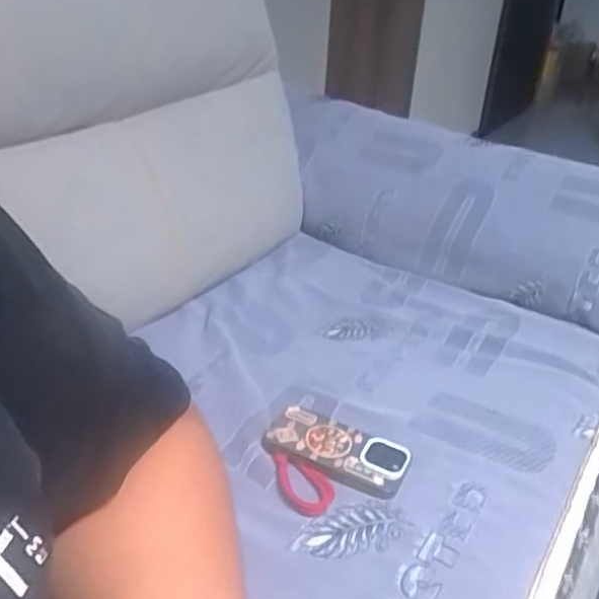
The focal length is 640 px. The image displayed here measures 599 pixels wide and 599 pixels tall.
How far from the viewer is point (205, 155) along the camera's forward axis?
36.87 inches

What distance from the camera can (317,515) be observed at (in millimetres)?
611

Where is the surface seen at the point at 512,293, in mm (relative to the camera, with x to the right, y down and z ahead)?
(315, -9, 948)

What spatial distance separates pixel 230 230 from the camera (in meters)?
1.008

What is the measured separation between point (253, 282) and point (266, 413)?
0.992 feet

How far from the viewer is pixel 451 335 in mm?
878

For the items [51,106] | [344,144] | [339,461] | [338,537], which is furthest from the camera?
[344,144]

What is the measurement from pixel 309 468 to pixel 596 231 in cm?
56.0

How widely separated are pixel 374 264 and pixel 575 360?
13.58 inches

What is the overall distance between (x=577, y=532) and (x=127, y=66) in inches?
26.67

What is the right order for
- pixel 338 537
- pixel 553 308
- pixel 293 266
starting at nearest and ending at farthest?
pixel 338 537 → pixel 553 308 → pixel 293 266

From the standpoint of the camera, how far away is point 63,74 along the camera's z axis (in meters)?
0.704

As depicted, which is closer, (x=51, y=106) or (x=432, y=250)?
(x=51, y=106)

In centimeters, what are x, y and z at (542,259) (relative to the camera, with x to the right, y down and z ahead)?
(35.6, -5.8, 93.7)

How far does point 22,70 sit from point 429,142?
0.659 m

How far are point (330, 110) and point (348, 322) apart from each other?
21.49 inches

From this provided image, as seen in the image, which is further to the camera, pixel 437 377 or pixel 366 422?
pixel 437 377

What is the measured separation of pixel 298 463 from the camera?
0.662 metres

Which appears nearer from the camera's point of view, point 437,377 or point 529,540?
point 529,540

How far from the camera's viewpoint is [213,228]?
985 millimetres

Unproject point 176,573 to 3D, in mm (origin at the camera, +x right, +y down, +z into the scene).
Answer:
(-48, 107, 254)

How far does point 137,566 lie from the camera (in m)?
0.255

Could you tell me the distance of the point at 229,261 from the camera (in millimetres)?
1012
